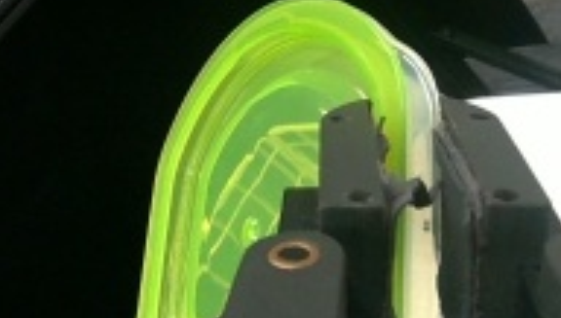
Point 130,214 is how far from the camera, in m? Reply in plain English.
Depth: 1.184 m.
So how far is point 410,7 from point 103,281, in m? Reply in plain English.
They're about 0.899 m apart.
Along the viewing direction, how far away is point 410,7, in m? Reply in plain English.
I'd say 1.477 m.
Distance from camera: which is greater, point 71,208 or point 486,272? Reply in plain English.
Point 71,208, by depth.
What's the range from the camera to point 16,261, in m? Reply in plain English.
Roughly 1.083 m.
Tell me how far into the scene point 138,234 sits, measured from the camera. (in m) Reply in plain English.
Point 138,234 sits about 1.193 m away.
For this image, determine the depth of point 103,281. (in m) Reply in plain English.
Somewhere near 1.161 m.
